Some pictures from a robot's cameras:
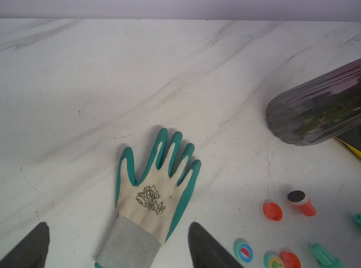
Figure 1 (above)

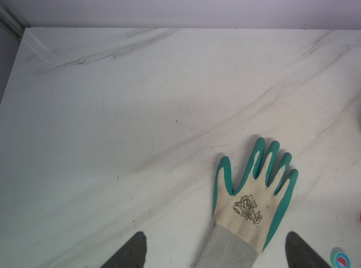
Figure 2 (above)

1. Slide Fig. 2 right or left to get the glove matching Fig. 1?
left
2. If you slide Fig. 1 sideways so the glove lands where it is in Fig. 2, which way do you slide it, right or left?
right
